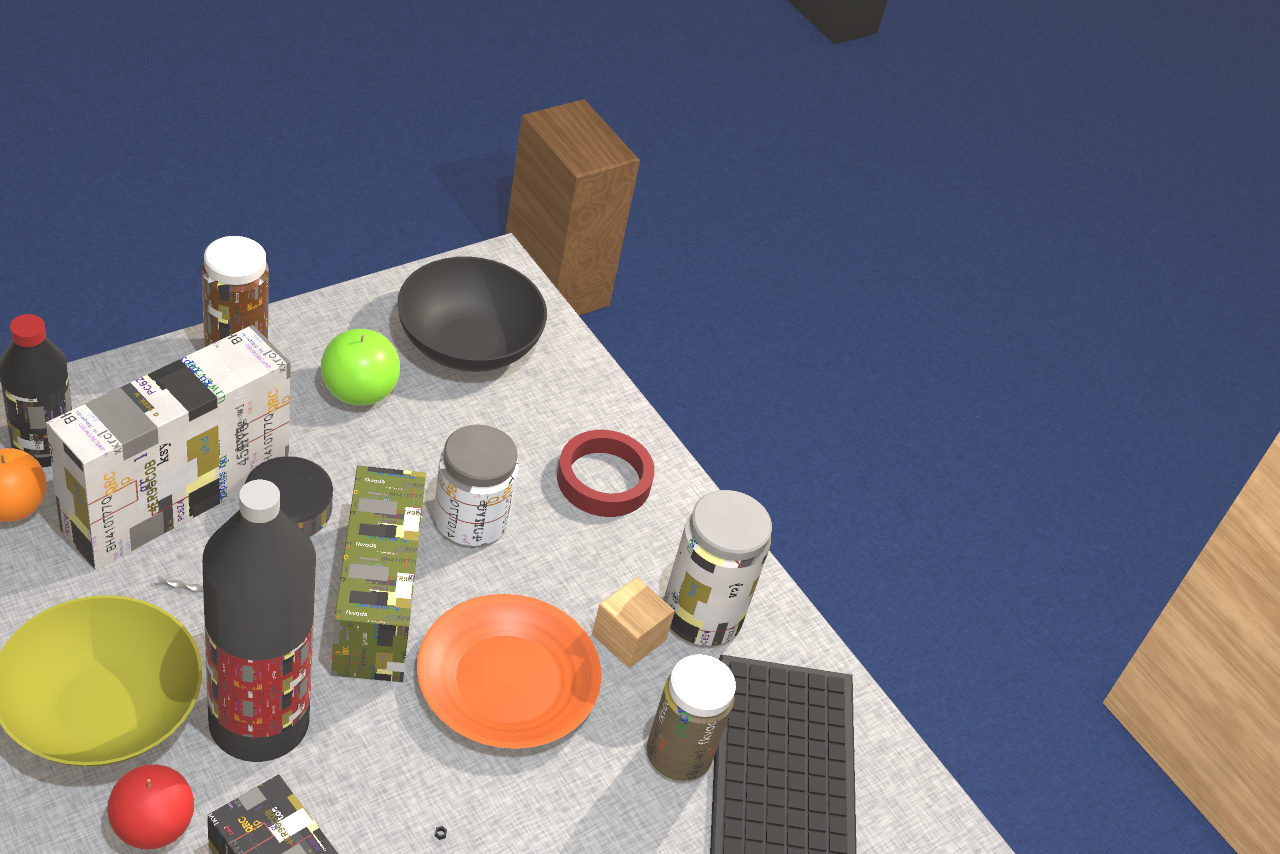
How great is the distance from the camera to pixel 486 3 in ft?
12.57

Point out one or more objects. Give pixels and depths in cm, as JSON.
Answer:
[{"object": "jar", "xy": [718, 566], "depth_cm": 154.6}, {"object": "cube", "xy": [633, 622], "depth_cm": 158.2}]

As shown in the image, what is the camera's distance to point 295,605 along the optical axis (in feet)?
4.38

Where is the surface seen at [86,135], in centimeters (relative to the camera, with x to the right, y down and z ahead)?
(-108.1, -56.9, 330.3)

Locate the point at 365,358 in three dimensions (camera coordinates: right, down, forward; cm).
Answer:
(-28.0, -7.0, 172.7)

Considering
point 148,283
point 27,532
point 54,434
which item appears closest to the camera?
point 54,434

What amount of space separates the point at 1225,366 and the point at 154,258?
209.8 cm

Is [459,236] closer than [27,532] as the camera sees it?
No

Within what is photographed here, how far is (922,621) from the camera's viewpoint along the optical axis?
282.4 centimetres

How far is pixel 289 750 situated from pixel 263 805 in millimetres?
122

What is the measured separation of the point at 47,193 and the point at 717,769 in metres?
2.16

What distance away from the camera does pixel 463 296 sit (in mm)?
1896

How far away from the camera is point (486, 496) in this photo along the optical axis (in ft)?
5.30

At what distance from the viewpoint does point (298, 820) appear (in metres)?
1.36

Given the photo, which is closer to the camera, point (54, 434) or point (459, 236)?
point (54, 434)

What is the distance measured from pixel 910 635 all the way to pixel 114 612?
1.59 meters

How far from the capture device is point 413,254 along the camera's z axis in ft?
10.59

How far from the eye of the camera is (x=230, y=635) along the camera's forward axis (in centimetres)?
134.5
